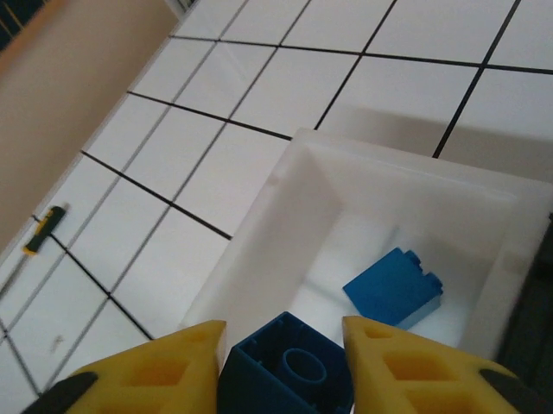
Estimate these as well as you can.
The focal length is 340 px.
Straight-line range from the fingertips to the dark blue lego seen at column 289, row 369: 0.9 cm.
